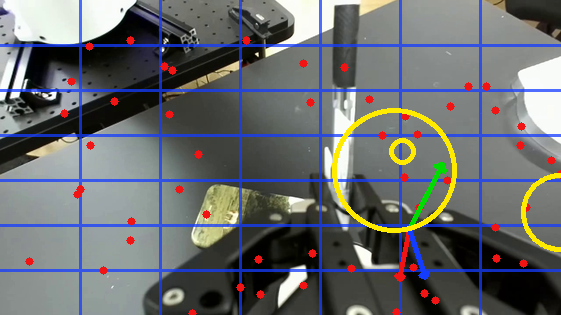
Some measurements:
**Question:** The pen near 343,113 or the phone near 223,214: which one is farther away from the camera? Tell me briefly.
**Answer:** Probably the phone.

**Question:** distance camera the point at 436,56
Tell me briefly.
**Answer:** Estimated at 19.9 inches.

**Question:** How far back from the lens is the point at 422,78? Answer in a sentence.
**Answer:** The point at 422,78 sits about 18.8 inches away.

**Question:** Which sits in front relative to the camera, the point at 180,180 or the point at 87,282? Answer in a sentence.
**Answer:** The point at 87,282 is closest.

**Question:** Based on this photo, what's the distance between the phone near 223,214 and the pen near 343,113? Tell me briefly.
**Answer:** About 9.5 inches apart.

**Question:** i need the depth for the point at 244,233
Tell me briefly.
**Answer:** Approximately 4.3 inches.

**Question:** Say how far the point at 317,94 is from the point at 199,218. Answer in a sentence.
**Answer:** That's roughly 9.5 inches.

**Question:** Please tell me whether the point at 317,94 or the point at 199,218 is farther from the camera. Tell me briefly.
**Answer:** The point at 317,94, I'd say.

